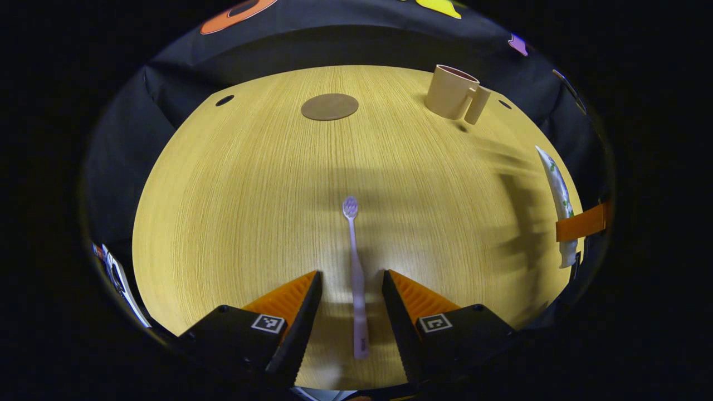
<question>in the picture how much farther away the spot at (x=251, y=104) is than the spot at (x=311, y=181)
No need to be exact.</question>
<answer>3 inches</answer>
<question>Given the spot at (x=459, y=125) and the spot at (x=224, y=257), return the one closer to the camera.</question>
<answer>the spot at (x=224, y=257)</answer>
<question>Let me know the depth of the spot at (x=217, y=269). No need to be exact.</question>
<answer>5 inches</answer>
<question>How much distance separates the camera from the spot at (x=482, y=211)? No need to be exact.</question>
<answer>7 inches</answer>
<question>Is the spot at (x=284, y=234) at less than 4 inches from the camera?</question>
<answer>no</answer>
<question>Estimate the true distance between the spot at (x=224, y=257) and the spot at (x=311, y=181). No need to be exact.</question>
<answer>5 inches</answer>
